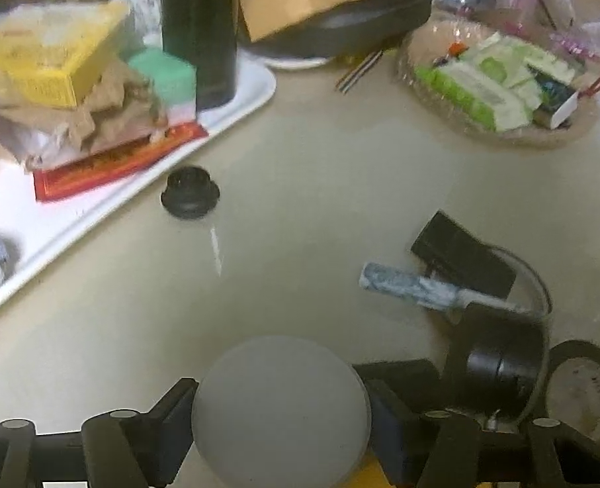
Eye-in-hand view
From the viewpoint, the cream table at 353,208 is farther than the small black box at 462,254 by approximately 0.057 m.
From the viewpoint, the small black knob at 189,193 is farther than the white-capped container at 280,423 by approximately 0.198 m.
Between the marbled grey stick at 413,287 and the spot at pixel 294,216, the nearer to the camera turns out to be the marbled grey stick at 413,287.
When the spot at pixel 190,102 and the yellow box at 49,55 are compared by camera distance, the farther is the spot at pixel 190,102.
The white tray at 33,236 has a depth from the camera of 0.303 m.
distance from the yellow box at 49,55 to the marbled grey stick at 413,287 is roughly 0.276 m
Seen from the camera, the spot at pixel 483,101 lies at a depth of 0.405 m.
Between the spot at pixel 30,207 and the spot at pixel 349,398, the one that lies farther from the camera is the spot at pixel 30,207.
